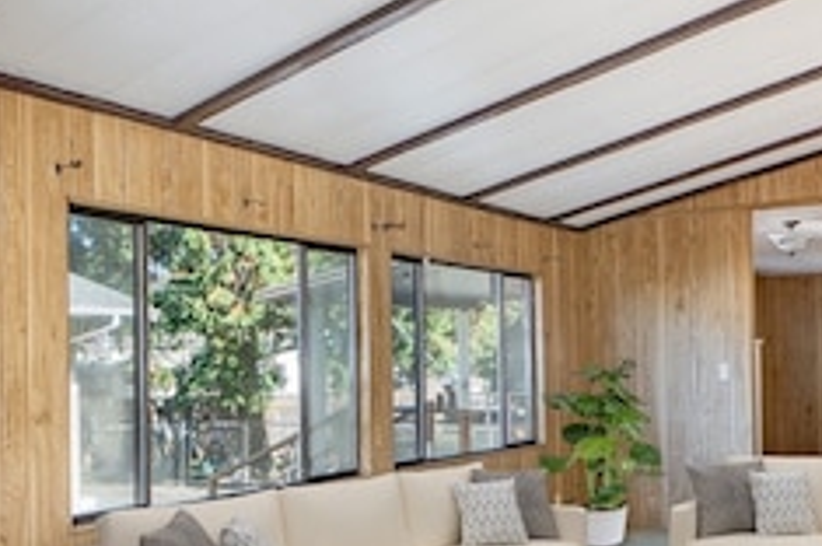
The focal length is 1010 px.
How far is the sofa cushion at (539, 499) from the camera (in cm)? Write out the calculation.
Endpoints: (528, 468), (544, 540)
True size ≈ 37.4 cm
Size in pixels = √((544 − 528)² + (540 − 468)²) = 74 px
Distance from the camera = focal length × true size / size in pixels = 1010 × 37.4 / 74 = 510.5 cm
